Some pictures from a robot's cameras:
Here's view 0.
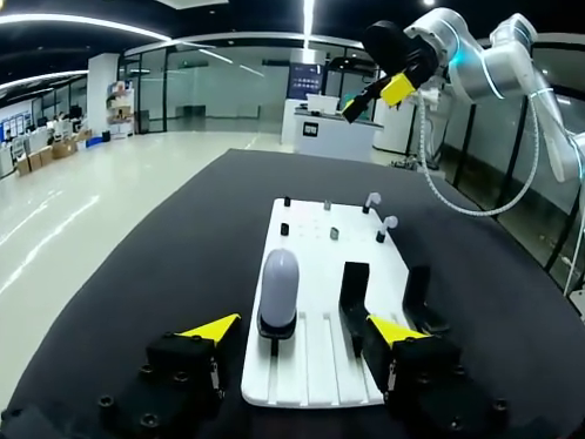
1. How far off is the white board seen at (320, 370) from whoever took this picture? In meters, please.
Somewhere near 0.14 m.
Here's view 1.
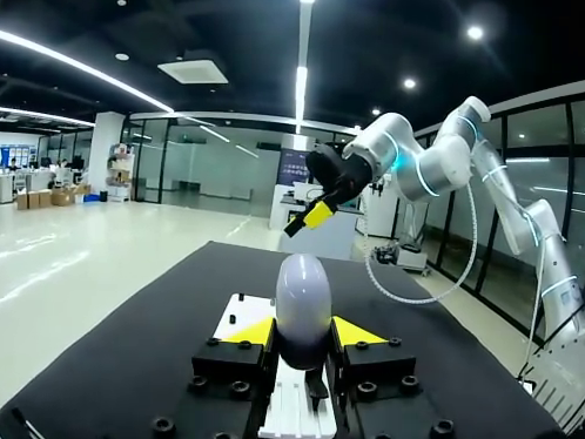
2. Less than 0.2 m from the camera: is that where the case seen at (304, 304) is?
yes
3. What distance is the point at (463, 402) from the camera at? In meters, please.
The depth is 0.20 m.
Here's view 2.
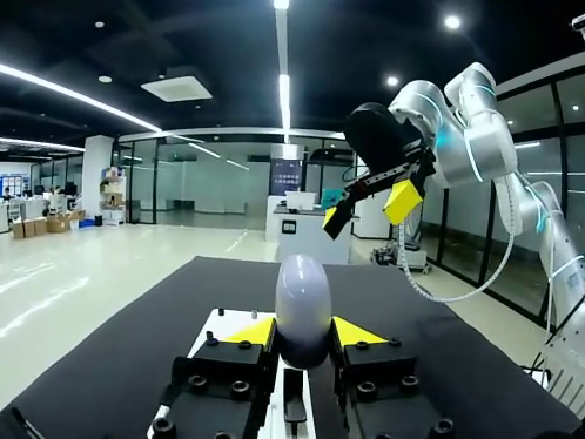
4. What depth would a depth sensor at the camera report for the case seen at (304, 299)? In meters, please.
0.10 m.
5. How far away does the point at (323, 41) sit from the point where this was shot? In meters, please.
2.23 m from the camera.
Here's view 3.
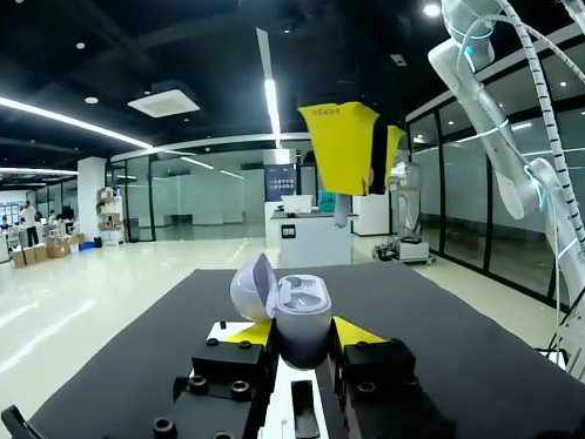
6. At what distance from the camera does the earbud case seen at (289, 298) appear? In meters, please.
0.11 m, roughly.
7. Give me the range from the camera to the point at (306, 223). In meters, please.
2.75 m from the camera.
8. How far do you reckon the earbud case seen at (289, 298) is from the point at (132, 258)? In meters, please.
My estimate is 4.63 m.
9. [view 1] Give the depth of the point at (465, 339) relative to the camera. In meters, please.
Its depth is about 0.35 m.
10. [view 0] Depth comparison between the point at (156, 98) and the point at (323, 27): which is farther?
The point at (156, 98) is further away.
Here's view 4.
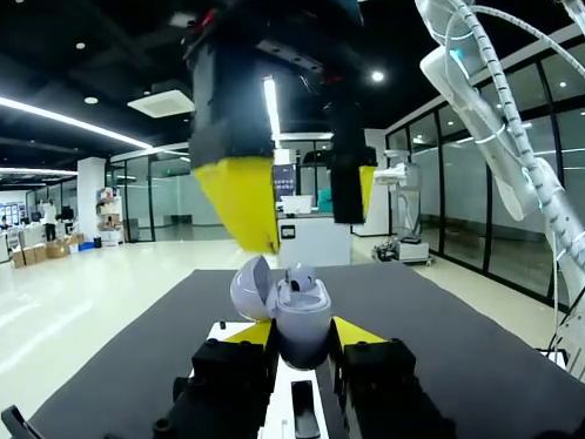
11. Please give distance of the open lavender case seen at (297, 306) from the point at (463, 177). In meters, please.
approx 3.57 m
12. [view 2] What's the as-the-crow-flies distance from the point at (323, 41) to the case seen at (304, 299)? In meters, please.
My estimate is 2.96 m.
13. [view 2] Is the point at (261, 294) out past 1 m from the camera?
no
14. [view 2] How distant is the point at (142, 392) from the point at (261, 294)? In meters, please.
That's roughly 0.37 m.
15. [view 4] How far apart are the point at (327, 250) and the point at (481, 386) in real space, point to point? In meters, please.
approx 2.63 m
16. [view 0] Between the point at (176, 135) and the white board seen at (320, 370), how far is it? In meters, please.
Estimated: 5.34 m.
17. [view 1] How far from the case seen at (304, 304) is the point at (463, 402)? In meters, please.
About 0.31 m.
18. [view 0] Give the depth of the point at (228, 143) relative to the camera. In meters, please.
3.89 m from the camera.
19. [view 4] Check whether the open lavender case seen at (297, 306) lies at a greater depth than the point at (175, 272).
no
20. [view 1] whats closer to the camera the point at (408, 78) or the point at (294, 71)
The point at (408, 78) is nearer the lens.
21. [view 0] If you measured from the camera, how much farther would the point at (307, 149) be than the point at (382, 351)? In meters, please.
The point at (307, 149) is 2.54 m farther back.
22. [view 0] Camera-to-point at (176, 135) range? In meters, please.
Estimated at 4.53 m.
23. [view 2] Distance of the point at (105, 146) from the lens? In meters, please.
Maybe 4.41 m.
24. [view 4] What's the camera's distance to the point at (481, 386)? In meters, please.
That's 0.17 m.
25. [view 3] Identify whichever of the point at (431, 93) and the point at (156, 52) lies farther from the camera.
The point at (431, 93) lies farther out.
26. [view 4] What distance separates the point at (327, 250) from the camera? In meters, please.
The point at (327, 250) sits about 2.79 m away.
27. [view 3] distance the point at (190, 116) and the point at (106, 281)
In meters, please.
Roughly 3.08 m in a straight line.
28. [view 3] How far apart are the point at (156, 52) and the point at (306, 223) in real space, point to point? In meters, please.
Looks like 2.70 m.
